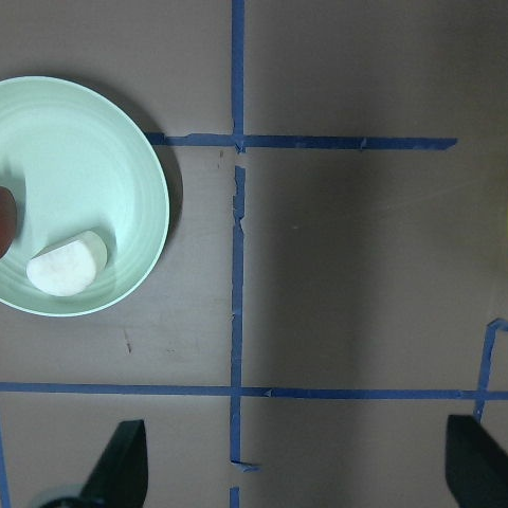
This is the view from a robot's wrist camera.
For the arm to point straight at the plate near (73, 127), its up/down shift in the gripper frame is 0.14 meters up.
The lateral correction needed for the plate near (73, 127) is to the left.
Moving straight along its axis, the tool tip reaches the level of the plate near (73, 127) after 0.26 meters.
